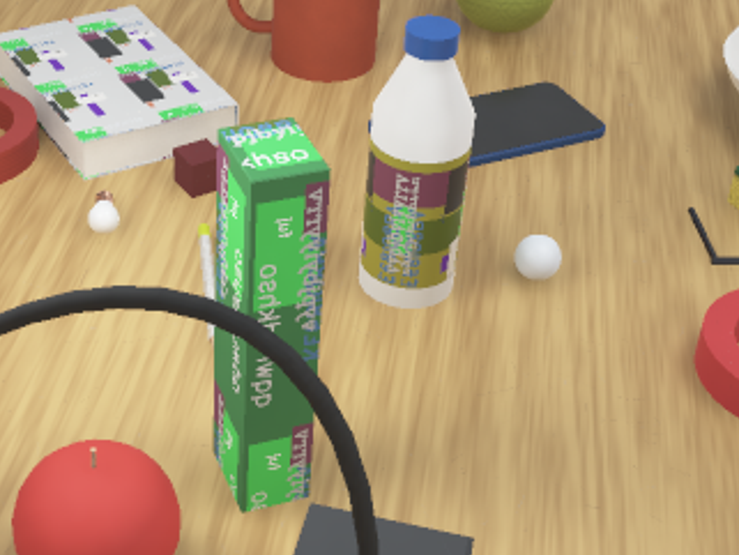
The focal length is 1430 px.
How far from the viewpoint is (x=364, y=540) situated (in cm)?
45.9

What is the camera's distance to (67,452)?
646mm

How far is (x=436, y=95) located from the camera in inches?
31.09

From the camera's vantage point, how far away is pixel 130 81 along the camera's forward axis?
39.54 inches

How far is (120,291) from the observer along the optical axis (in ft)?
1.37

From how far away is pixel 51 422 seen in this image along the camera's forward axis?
76.1cm

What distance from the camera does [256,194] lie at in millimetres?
606

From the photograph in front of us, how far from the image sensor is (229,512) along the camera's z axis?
2.359 feet
